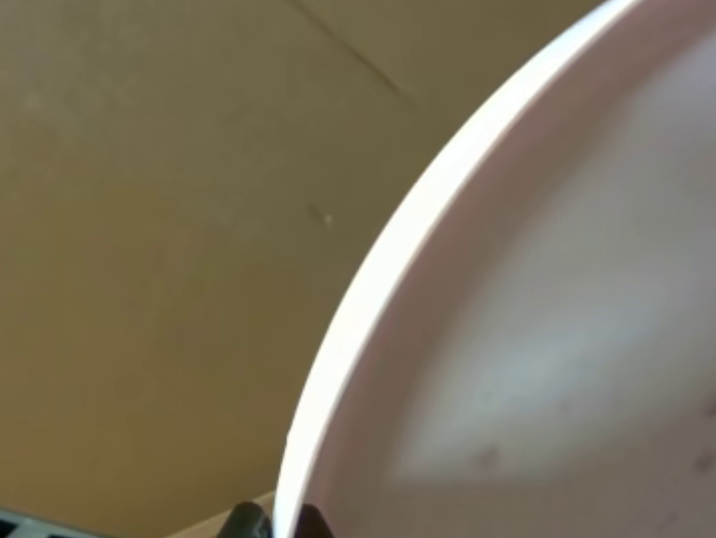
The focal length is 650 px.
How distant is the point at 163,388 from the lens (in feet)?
1.989

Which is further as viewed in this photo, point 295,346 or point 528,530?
point 295,346

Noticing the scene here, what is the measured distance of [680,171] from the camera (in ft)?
0.371

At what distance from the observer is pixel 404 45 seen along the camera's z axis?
1.304 ft

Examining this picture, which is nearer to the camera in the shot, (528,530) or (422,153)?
(528,530)

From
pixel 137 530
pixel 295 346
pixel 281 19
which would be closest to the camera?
pixel 281 19

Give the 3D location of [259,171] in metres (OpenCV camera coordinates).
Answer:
(-0.068, -0.066, 0.444)

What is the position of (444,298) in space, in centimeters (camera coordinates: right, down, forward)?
(1.3, 0.5, 10.4)

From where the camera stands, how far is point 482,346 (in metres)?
0.110

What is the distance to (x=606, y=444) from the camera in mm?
127

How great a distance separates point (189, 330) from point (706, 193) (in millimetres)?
482

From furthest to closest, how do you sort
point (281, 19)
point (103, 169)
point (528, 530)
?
point (103, 169)
point (281, 19)
point (528, 530)

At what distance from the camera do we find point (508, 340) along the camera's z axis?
112 millimetres

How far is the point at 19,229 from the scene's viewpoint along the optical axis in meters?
0.455

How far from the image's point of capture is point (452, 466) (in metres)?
0.116

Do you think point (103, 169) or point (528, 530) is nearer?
point (528, 530)

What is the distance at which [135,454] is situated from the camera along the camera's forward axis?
2.280ft

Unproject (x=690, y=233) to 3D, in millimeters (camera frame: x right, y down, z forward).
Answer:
(56, -6, 118)

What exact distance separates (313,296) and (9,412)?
0.352 meters

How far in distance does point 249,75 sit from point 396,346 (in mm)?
329

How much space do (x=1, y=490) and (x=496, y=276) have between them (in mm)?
823

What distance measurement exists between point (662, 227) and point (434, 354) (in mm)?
44

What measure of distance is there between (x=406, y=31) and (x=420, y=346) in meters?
0.324
